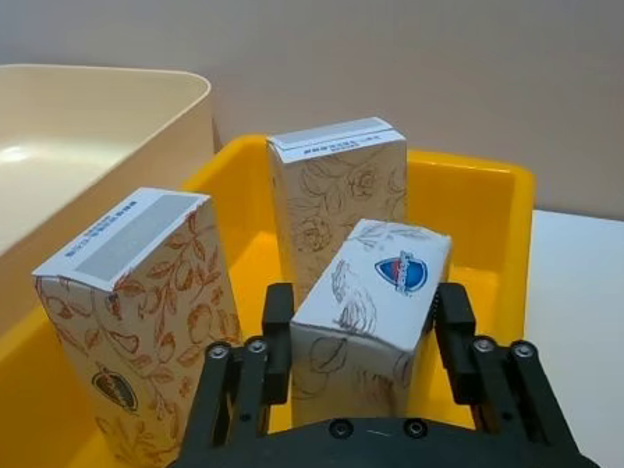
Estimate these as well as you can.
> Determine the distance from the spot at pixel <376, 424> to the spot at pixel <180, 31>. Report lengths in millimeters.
A straight line from the spot at pixel <376, 424> to the spot at pixel <180, 31> would be 373 mm long.
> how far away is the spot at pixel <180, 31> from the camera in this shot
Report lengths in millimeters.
The distance between the lens and the spot at pixel <180, 31> is 417 mm.
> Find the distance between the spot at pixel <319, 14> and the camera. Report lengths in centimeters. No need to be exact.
From the lens, the spot at pixel <319, 14> is about 37 cm away.
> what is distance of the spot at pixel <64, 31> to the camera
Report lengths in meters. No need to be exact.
The z-distance from the camera to the spot at pixel <64, 31> is 0.46 m.
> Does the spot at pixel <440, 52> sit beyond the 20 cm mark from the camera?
yep
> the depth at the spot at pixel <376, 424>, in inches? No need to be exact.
The spot at pixel <376, 424> has a depth from the camera of 5 in.
